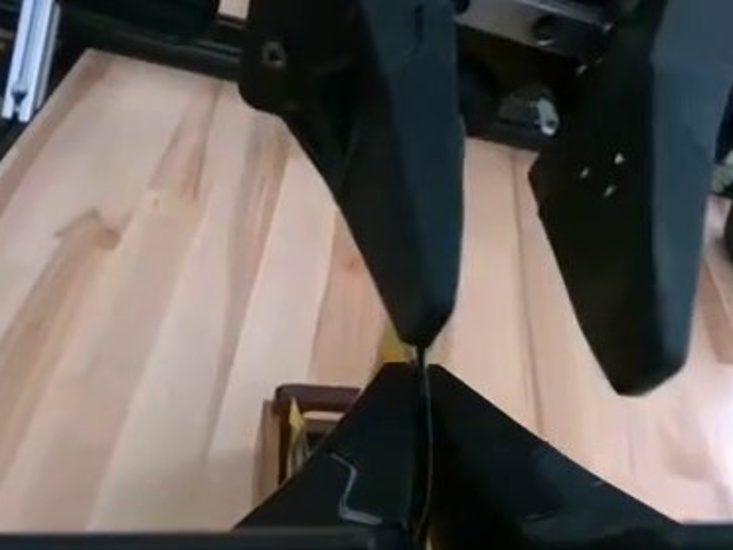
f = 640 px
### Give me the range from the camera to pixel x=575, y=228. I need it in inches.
~4.5 in

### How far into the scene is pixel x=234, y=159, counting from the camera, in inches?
~19.1 in

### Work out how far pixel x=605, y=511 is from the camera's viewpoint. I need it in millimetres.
~60 mm

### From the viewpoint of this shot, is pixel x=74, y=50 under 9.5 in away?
no

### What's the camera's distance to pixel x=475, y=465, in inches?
~2.8 in

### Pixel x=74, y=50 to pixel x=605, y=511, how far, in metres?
~0.579 m

